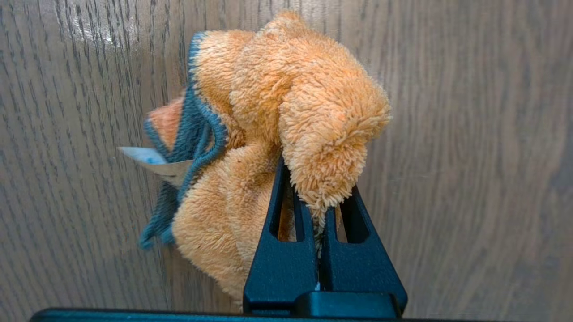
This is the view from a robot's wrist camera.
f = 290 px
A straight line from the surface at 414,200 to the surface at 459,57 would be 8.2 centimetres long.
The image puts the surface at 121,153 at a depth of 14.5 centimetres.
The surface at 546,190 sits 18.6 centimetres from the camera.
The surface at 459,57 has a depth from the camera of 15.2 centimetres.
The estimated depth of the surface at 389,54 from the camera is 14.7 centimetres.
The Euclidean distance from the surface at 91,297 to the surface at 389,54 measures 21.1 centimetres.
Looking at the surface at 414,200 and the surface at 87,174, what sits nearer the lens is the surface at 87,174.
